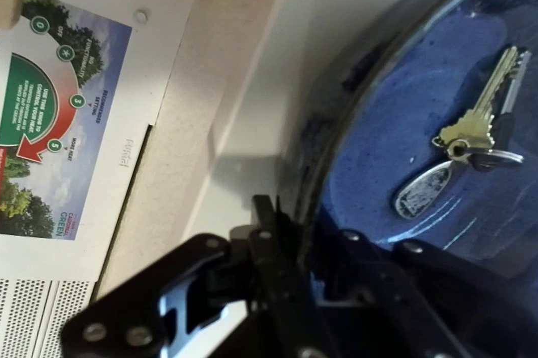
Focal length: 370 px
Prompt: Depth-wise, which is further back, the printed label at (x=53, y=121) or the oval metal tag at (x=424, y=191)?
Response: The more distant is the printed label.

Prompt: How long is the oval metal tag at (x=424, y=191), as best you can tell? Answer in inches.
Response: Best guess, 1.4 in.

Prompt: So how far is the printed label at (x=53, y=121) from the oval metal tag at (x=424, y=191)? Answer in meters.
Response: Roughly 0.270 m.

